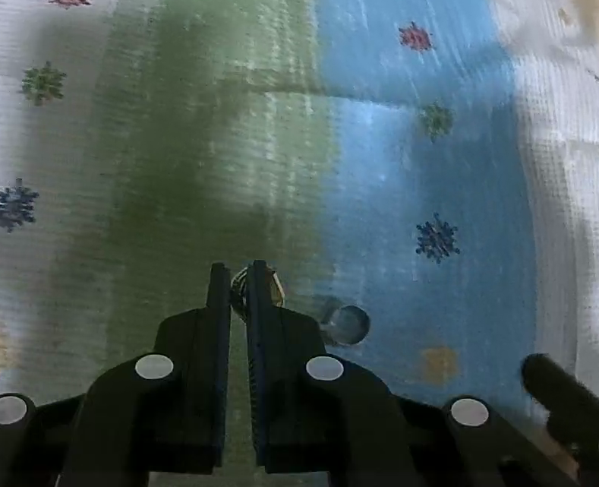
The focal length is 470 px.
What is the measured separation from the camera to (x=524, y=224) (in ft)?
0.751

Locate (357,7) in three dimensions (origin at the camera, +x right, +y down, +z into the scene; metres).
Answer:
(0.035, -0.128, 0.234)

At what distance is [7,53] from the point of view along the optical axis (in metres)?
0.175

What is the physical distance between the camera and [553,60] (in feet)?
0.852

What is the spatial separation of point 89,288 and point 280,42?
0.481 ft

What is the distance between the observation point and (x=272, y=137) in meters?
0.202

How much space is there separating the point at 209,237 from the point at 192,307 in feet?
0.095

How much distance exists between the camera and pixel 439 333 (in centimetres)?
20.6

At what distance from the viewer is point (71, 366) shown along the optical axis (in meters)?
0.159

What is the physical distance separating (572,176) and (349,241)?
15.2 centimetres

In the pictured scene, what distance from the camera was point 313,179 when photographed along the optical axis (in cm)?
20.3

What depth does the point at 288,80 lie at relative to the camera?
0.212m

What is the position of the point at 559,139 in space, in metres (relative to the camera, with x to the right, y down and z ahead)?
(0.159, -0.055, 0.246)

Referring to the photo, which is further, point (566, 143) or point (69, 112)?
point (566, 143)

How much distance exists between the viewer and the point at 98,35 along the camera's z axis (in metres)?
0.191

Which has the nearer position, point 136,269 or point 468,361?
point 136,269

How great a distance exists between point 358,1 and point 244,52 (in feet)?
0.261

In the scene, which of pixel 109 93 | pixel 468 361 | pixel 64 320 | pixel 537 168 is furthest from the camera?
pixel 537 168

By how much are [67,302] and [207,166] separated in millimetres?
81

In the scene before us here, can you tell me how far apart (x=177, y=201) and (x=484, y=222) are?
14.9cm

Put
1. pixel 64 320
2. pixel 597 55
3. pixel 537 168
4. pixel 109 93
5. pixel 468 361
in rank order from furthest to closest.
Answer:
pixel 597 55 → pixel 537 168 → pixel 468 361 → pixel 109 93 → pixel 64 320

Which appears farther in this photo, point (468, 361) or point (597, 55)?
point (597, 55)

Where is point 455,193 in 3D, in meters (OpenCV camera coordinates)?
(0.078, -0.023, 0.222)
